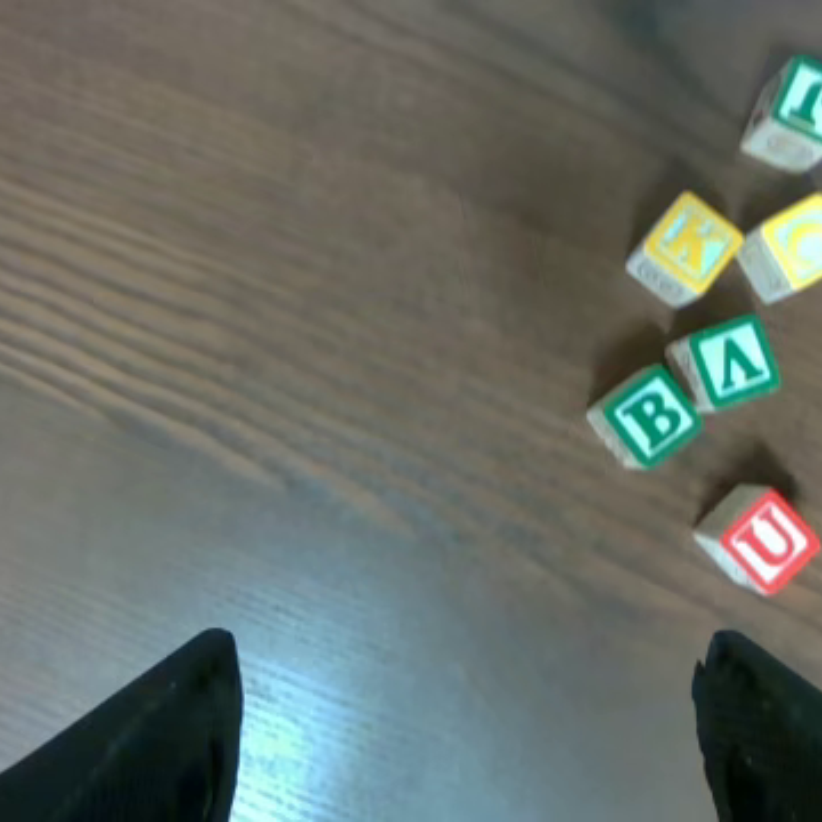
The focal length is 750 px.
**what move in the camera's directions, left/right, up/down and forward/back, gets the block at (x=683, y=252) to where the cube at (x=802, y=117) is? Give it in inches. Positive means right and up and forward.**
1.9, 2.2, 0.2

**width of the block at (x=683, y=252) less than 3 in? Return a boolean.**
true

